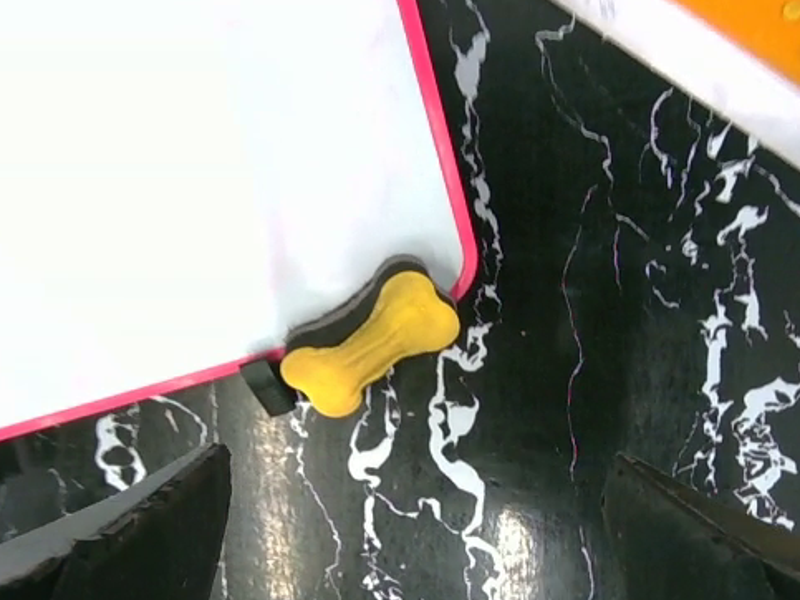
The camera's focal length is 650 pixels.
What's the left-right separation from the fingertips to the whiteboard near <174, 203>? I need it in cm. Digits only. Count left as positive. 8.9
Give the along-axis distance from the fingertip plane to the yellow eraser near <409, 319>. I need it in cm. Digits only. 10.0
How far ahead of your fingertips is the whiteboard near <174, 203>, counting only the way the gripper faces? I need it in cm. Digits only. 12.7
